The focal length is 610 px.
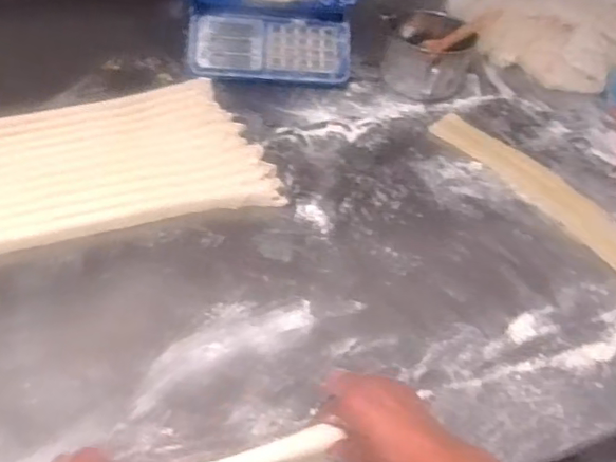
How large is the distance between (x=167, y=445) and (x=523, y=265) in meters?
0.49

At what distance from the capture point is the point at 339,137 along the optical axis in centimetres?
93.7

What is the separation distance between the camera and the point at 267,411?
0.61m

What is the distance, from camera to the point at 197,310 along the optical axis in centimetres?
67.5

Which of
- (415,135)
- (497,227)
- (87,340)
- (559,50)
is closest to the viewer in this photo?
(87,340)

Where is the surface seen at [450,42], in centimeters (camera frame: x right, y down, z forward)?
(23.6, -31.8, 104.9)

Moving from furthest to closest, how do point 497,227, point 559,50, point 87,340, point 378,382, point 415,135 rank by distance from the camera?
1. point 559,50
2. point 415,135
3. point 497,227
4. point 87,340
5. point 378,382

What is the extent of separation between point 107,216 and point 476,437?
1.590 ft

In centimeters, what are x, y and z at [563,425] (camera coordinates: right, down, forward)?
(25.0, 19.2, 65.2)

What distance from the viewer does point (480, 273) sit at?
0.79 meters

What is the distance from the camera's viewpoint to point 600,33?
120.7cm

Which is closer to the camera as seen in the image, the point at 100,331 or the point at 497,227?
the point at 100,331

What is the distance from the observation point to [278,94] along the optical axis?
996 mm

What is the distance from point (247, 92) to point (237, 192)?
261 mm

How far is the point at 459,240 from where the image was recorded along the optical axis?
82.7 centimetres

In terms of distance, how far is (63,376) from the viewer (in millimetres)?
598

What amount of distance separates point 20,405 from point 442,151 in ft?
2.23

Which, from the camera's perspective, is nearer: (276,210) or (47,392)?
(47,392)

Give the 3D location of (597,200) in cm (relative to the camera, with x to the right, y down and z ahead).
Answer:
(40.8, -4.6, 92.6)

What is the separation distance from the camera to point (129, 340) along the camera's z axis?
63.5 cm

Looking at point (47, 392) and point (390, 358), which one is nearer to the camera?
point (47, 392)

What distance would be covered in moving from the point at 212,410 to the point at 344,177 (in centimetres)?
40.2

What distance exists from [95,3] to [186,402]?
85.5 cm
